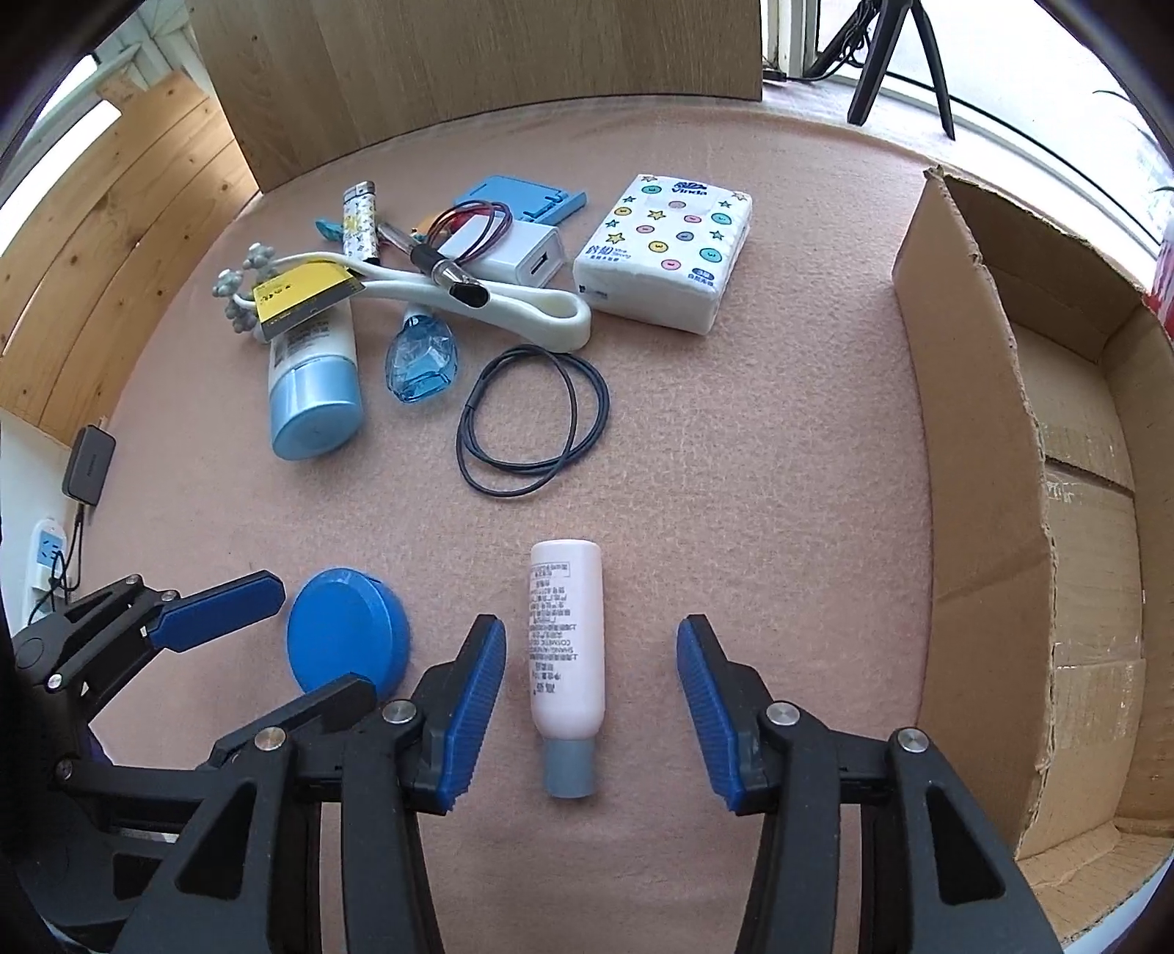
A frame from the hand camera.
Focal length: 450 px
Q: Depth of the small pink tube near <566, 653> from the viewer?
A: 4.6 inches
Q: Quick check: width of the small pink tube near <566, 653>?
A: 0.8 inches
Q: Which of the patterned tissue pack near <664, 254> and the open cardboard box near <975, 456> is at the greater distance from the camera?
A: the patterned tissue pack
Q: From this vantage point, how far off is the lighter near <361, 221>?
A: 8.2 inches
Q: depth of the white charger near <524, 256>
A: 6.3 inches
